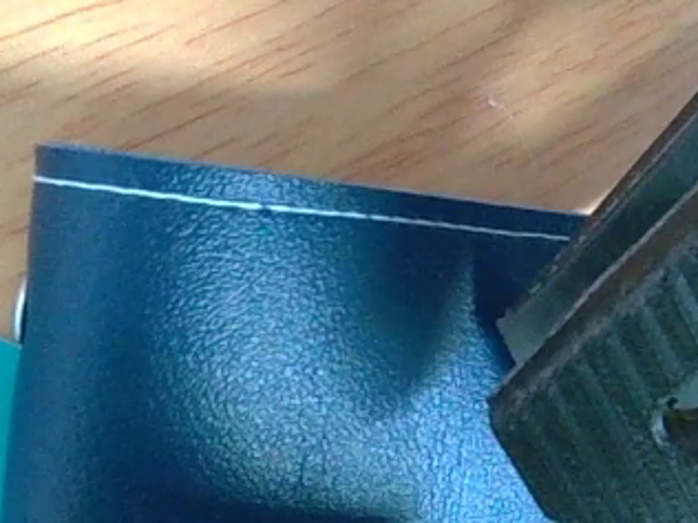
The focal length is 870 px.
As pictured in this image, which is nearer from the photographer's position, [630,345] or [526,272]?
[630,345]

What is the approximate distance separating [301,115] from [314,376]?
0.030m

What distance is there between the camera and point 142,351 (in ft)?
0.272

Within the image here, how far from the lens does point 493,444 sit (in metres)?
0.100

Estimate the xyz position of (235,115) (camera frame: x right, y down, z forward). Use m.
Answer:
(-0.012, -0.016, 0.097)

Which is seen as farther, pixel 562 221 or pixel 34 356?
pixel 562 221

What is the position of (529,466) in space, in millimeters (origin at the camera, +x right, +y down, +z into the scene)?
(17, 19, 79)

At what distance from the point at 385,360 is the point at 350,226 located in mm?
15

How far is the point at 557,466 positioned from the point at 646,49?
0.223 ft

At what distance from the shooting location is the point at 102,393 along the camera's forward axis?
8.2cm

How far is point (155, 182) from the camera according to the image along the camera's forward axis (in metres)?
0.086

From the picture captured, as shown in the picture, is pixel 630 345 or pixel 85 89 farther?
pixel 85 89

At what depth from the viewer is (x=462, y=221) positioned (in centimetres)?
9.8

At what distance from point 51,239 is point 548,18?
67 millimetres

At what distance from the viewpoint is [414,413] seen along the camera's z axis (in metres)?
0.095

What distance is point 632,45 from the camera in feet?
0.388

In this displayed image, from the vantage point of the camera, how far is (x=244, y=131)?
9.8 centimetres

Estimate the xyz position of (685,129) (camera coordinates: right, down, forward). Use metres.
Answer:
(0.035, -0.014, 0.087)

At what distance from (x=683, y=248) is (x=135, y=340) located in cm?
5.0

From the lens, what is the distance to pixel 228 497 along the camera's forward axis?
8.6 cm
